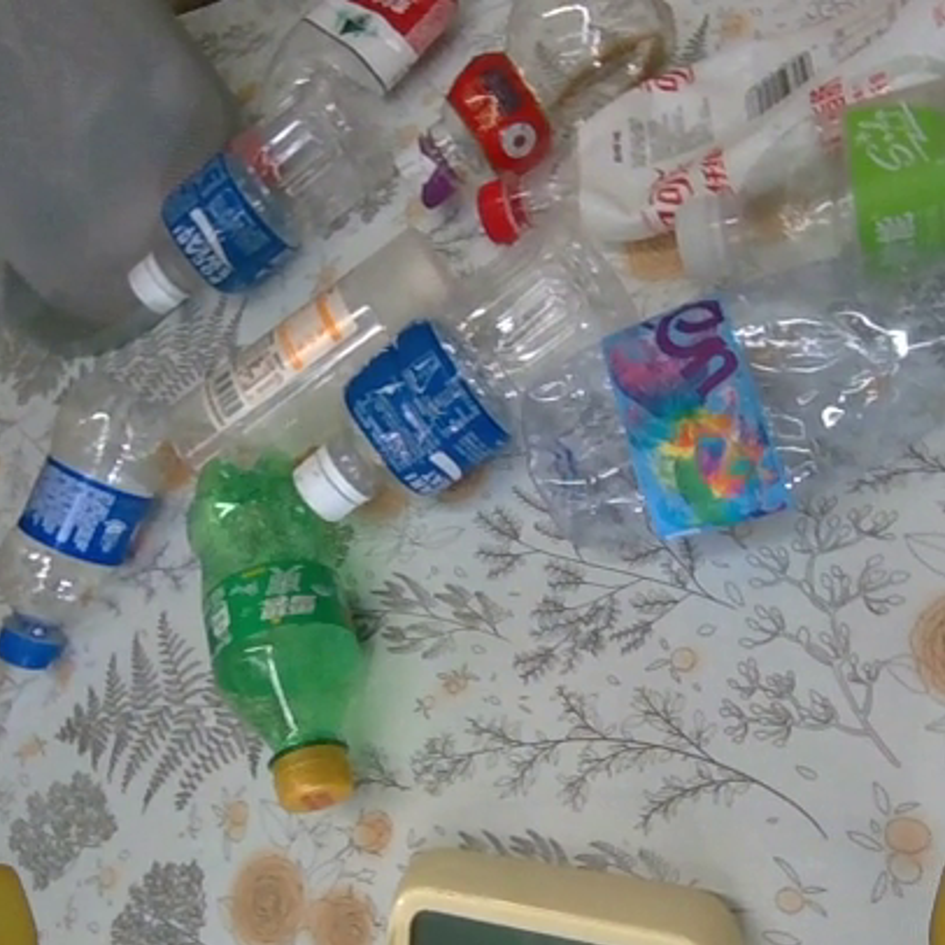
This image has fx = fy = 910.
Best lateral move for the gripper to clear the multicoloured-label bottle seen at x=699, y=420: left.
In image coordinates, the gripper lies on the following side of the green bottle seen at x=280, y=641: right.
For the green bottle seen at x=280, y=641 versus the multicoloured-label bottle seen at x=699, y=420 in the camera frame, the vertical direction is down.
